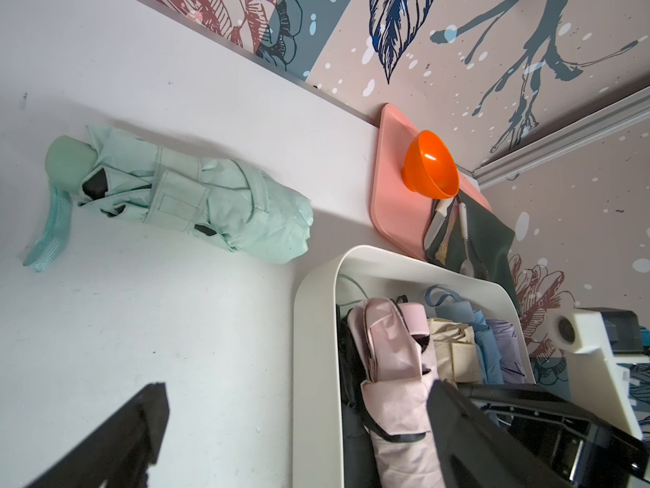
**Q: distance between the mint umbrella located at (184,198) and pixel (579,301)?**
78.4 centimetres

**How far back from the lens is pixel (579,301)?**
63.0 centimetres

**Guess how far pixel (71,358) is from the lens.**
16.3 centimetres

**Along the viewing direction, how far away is the mint umbrella located at (184,198)?**
17.9 centimetres

**how far away is pixel (399,380) from the camera in this shot**
19.1 centimetres

**Checking: how far is pixel (49,40) from my camera right now?**
20.0 centimetres

**Estimate the camera's range to pixel (433,195).**
46.0 centimetres

